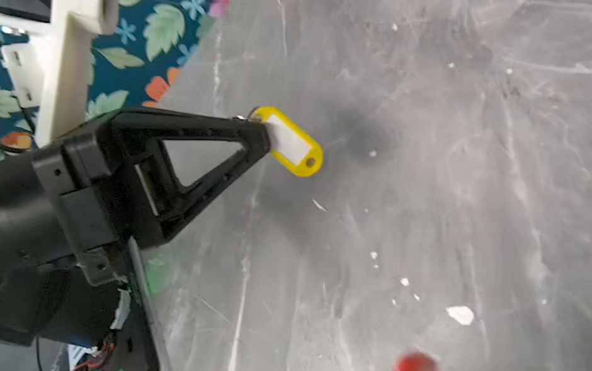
depth reading for the surface at (x=587, y=279) - 18.4 centimetres
depth to the surface at (x=121, y=161) - 20.0 centimetres
distance from camera to the surface at (x=454, y=308) - 21.5 centimetres
the surface at (x=587, y=279) ↔ the surface at (x=389, y=297) distance - 9.6 centimetres
farther one between the surface at (x=516, y=339) and the surface at (x=389, y=297) - the surface at (x=389, y=297)
the surface at (x=222, y=32) distance from lens - 53.8 centimetres
Euclidean the surface at (x=222, y=32)–the surface at (x=470, y=283) - 43.3 centimetres
